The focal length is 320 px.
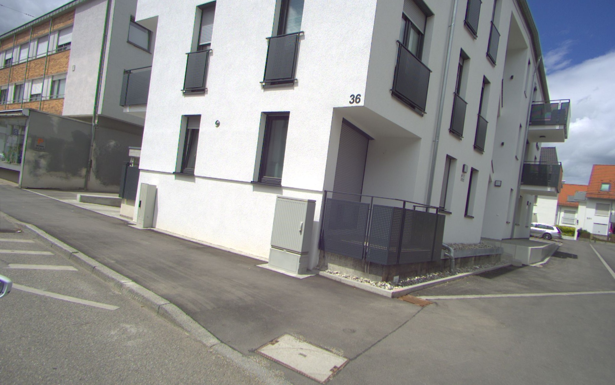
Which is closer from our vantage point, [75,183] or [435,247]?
[435,247]

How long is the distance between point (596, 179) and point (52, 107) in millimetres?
63837

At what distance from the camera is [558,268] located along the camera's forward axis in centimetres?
1192

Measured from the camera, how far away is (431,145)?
8.13 m

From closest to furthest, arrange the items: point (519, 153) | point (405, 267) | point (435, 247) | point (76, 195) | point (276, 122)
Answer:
point (405, 267), point (435, 247), point (276, 122), point (76, 195), point (519, 153)

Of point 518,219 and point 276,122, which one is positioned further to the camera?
point 518,219

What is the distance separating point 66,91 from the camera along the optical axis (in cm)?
1819

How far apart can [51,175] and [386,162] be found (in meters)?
15.6

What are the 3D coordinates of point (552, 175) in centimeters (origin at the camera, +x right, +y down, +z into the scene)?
(1170, -121, 1519)

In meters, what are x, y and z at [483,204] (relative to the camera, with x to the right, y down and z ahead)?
(6.40, 0.12, 11.58)

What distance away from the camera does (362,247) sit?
592 cm

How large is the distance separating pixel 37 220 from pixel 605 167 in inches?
2542

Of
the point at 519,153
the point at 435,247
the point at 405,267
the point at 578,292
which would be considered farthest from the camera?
the point at 519,153

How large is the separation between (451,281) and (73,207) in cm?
1227

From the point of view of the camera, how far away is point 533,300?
6.51 meters

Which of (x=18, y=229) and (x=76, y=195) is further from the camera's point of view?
(x=76, y=195)

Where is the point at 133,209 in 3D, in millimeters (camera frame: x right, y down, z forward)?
(-5570, 267, 10060)

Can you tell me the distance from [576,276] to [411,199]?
765 centimetres

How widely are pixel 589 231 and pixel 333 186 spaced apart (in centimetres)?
5510

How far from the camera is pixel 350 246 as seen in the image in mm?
5984

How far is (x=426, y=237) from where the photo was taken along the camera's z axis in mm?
6583

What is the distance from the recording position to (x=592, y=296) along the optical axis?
25.4ft

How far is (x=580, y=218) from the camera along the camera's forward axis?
4719cm
